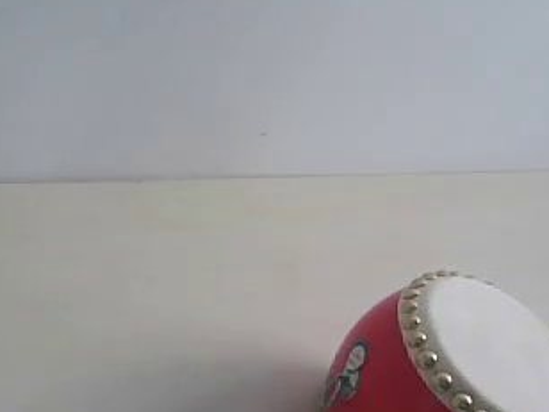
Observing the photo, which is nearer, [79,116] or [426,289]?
[426,289]

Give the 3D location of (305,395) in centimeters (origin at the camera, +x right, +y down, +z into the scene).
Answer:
(1.9, 11.4, 52.5)

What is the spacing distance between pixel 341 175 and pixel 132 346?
0.990 ft

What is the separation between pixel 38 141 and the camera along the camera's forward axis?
523 millimetres

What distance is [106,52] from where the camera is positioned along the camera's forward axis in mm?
497

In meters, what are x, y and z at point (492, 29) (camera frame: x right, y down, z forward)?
(0.168, -0.135, 0.687)

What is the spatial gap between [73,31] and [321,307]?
24.5 centimetres

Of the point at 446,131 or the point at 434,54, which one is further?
the point at 446,131

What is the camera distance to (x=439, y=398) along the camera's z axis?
0.43m

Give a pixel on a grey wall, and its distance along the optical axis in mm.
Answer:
(148,6), 487 mm

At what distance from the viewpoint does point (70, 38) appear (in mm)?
477

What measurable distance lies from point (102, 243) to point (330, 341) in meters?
0.16

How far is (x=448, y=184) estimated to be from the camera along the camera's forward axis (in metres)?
0.82

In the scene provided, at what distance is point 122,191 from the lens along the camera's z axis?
22.89 inches

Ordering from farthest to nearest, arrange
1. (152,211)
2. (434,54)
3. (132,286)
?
1. (434,54)
2. (152,211)
3. (132,286)

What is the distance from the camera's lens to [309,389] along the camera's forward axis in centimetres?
53.0

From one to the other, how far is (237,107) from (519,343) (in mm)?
242

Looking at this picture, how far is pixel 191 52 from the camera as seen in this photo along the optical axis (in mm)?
533
